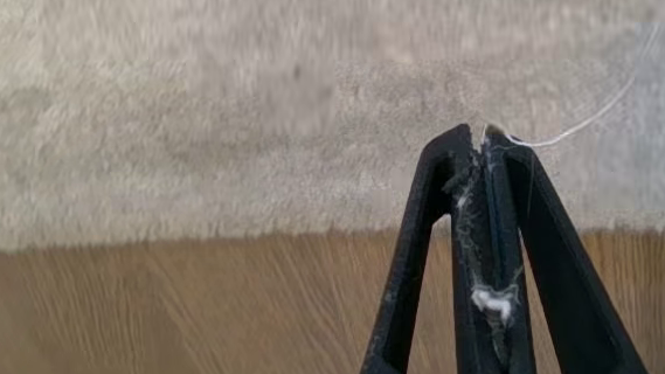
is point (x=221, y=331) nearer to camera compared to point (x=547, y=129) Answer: nope
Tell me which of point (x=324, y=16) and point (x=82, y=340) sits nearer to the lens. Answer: Point (x=324, y=16) is closer to the camera.
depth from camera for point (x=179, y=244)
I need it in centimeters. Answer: Depth: 53.0 centimeters.
